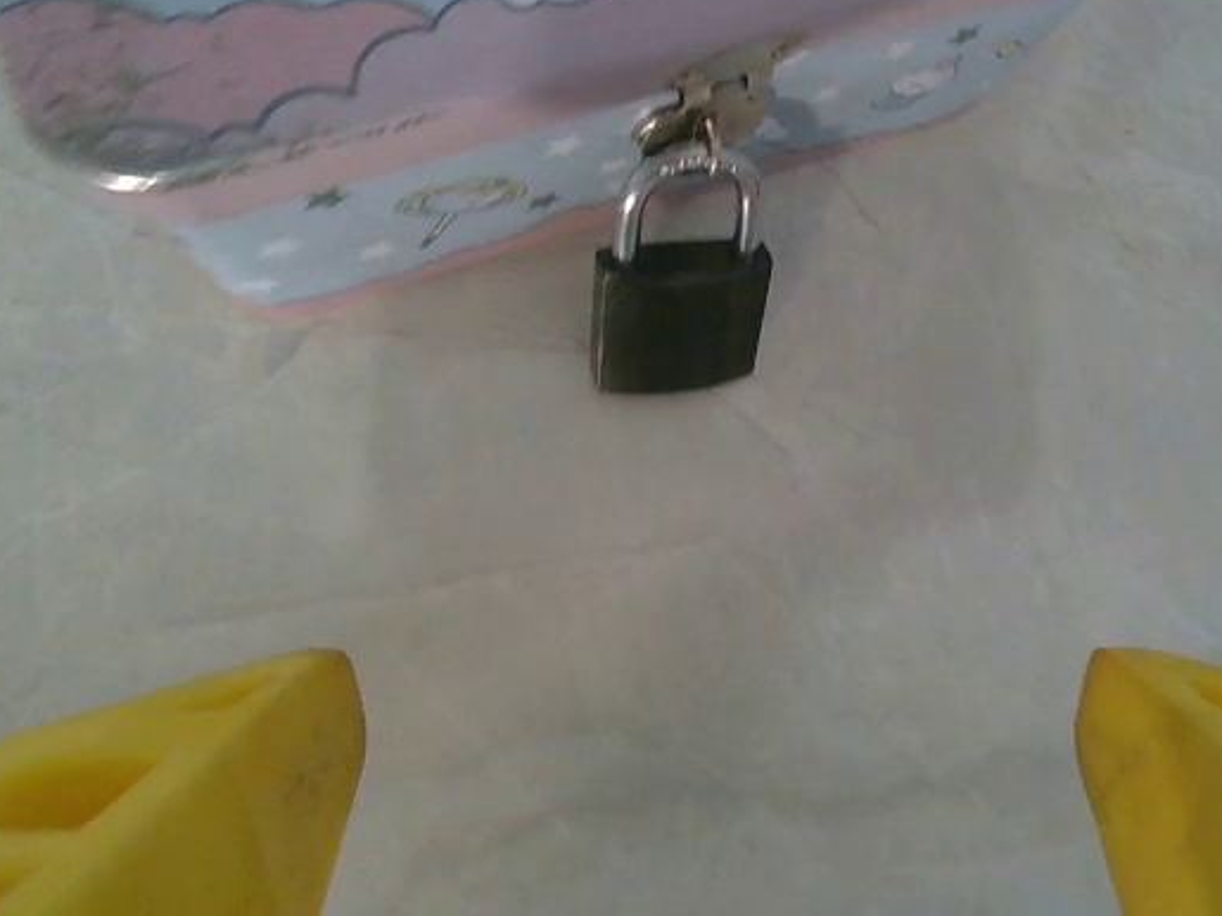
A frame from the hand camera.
(1) Measure the padlock at (682, 309) to the cartoon-printed tin at (354, 27), straight line. Report lengths in inches.
Solution: Roughly 2.9 in
(2) Find the true width of the padlock. Report lengths in inches.
Solution: Roughly 1.2 in
